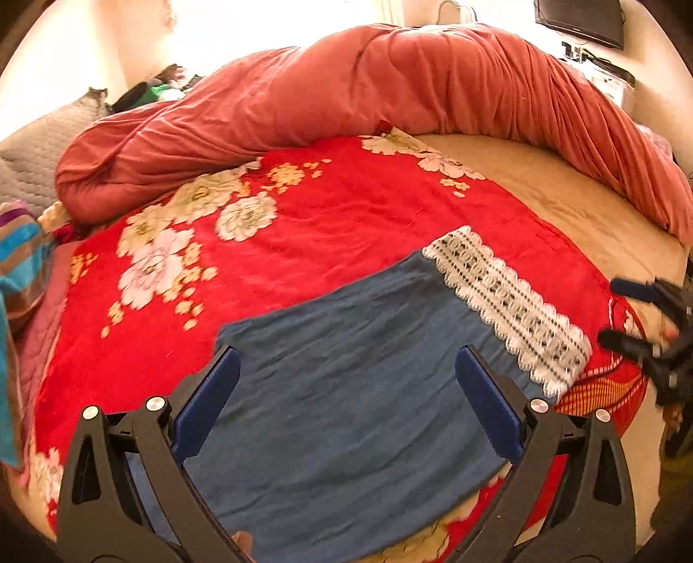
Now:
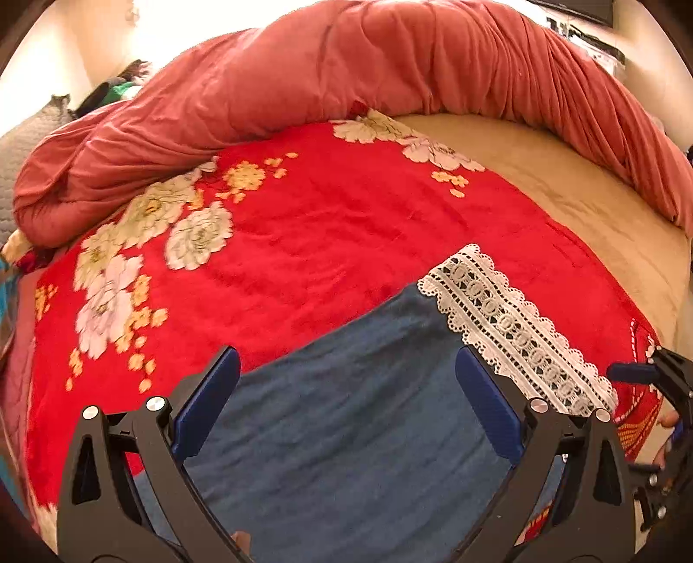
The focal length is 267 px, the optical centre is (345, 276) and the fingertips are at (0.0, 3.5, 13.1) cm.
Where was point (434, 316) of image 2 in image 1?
[433, 273]
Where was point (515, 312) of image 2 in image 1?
[497, 273]
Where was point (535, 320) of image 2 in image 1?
[514, 280]
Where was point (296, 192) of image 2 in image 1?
[330, 189]
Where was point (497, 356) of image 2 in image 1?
[482, 304]
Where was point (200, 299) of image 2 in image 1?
[247, 261]
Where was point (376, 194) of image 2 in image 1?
[394, 193]
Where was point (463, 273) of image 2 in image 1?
[456, 244]
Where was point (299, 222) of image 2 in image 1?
[333, 210]
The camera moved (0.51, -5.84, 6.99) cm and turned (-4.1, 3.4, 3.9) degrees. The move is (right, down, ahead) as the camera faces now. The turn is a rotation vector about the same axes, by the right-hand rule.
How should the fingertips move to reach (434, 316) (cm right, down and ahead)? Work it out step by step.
In image 1: (433, 273)
Lens distortion: small
Without the rotation = (433, 273) rotated by (4.1, -3.4, -3.9) degrees = (415, 249)
Shift in y = 249 − 316 = -67 px
Pixels from centre = 249 − 276 = -27 px
Depth = (focal length × move down − pixels from centre × move ahead) ÷ shift = (267 × (-5.84) − (-27) × 6.99) ÷ (-67) = (-1559.28 − (-188.73)) ÷ (-67) = -1370.55 ÷ (-67) = 20.5 cm
Right of the camera ≈ 7.0 cm
Down from the camera ≈ 3.2 cm
From the fingertips = (right, down, depth) − fingertips = (7.0, 3.2, 20.5) − (0.0, 3.5, 13.1) = (7.0, -0.3, 7.4) cm
Would the fingertips close on that exact spot? no
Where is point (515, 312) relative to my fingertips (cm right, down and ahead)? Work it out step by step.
In image 1: (497, 273)
Lens distortion: too large to triangulate
Depth ≈ 17.9 cm
Right of the camera ≈ 13.4 cm
Down from the camera ≈ 2.9 cm
From the fingertips = (right, down, depth) − fingertips = (13.4, 2.9, 17.9) − (0.0, 3.5, 13.1) = (13.4, -0.6, 4.8) cm
Would the fingertips close on that exact spot? no
